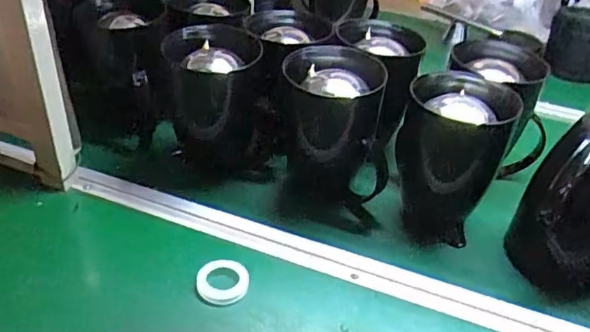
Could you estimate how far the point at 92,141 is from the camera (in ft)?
2.801

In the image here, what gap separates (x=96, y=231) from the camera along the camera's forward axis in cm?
69.3

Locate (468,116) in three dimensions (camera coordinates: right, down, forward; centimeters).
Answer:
(20.7, -5.9, 65.0)

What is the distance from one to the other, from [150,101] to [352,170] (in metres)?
0.316

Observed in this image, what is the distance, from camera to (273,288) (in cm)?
62.8

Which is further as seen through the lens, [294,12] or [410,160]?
[294,12]

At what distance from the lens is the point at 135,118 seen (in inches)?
32.80

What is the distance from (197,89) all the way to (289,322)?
13.25 inches

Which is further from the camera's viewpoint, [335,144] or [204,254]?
[335,144]

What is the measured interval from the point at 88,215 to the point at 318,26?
47.2cm

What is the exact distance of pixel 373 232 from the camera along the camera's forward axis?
735 millimetres

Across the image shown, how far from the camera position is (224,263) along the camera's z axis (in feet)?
2.068

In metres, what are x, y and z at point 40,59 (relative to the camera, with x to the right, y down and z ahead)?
(-0.282, -0.119, 0.604)

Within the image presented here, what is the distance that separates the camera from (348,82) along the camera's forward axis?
2.297 feet

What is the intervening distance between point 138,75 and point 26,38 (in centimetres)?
20.1

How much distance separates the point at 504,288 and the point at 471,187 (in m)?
0.134

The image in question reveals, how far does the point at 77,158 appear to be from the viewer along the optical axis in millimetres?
722

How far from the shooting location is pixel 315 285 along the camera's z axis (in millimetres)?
639

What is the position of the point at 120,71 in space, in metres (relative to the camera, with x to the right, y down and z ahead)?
(-0.260, -0.142, 0.812)

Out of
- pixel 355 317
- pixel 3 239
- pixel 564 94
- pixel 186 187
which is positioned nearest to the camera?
pixel 355 317

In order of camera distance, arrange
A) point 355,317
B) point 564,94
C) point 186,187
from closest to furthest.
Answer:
1. point 355,317
2. point 186,187
3. point 564,94

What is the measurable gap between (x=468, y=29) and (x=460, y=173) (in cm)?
67.5
